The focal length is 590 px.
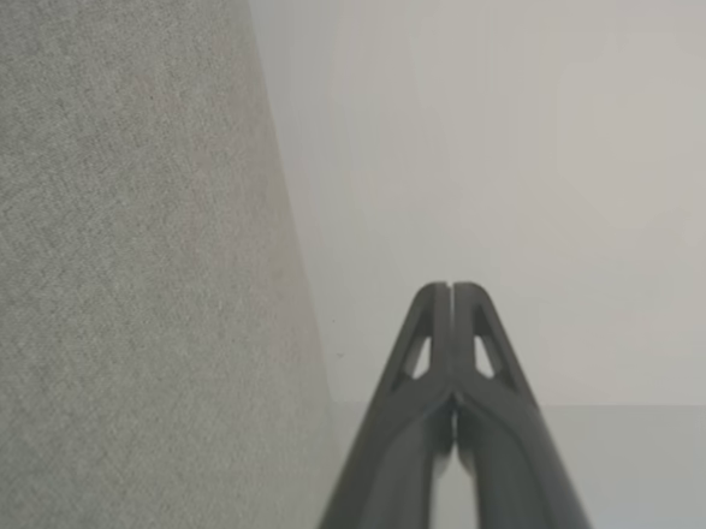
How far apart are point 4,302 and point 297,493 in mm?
315

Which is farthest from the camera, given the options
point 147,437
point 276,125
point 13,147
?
point 276,125

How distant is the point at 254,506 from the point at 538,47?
34.1 cm

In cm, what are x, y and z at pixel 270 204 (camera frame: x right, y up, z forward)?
(-5.3, 4.0, 40.1)

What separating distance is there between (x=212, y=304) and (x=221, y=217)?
4.4 centimetres

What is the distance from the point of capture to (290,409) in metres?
0.434

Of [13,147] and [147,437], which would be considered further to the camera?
[147,437]

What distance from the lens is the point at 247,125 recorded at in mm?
350

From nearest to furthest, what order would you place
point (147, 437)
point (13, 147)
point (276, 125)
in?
1. point (13, 147)
2. point (147, 437)
3. point (276, 125)

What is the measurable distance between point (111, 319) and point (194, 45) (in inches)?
5.32

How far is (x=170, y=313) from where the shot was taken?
0.877 feet

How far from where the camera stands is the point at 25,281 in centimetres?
19.3

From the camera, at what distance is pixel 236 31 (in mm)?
342

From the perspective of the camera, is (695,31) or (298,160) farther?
(298,160)

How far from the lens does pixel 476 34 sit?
0.387m

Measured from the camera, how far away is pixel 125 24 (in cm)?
23.5

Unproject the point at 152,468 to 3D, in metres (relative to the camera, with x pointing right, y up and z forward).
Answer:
(-0.078, -0.080, 0.261)

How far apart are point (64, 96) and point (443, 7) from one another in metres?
0.257

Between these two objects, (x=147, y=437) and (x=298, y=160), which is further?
(x=298, y=160)

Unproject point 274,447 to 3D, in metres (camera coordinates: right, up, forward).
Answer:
(-0.048, -0.115, 0.403)

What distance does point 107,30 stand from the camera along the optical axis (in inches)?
8.86

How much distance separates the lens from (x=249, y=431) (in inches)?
14.12

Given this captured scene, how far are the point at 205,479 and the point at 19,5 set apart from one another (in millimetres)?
218
